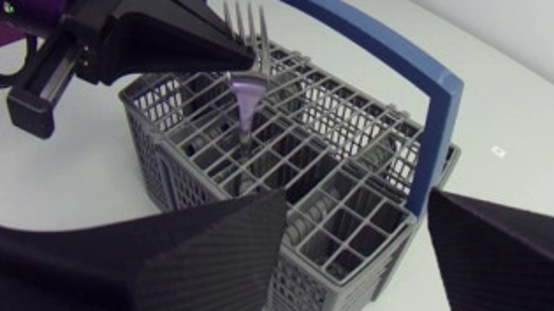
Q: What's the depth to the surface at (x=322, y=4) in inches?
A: roughly 7.6 inches
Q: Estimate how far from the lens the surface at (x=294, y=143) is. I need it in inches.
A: roughly 10.5 inches
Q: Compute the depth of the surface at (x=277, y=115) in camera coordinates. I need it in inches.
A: roughly 11.0 inches
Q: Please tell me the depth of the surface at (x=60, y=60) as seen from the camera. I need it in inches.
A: roughly 6.3 inches
